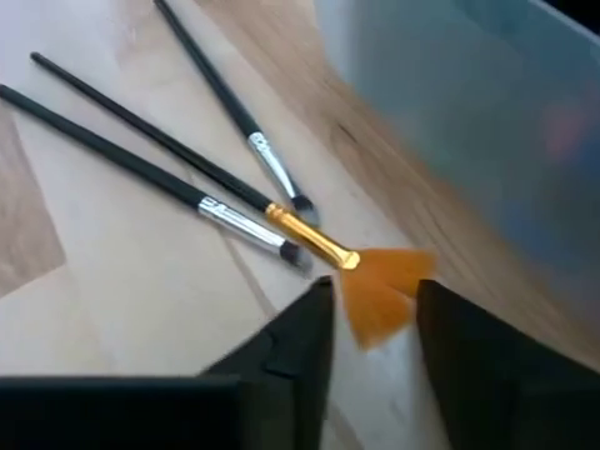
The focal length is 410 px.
Estimate the distance between the camera and pixel 141,354. I need it in millimeters.
Answer: 108
Distance of pixel 120,308 from the lens? I need it in millimeters.
Answer: 115
Checking: how far is pixel 381,244 from my camera right now? I need it in millimeters.
Answer: 116
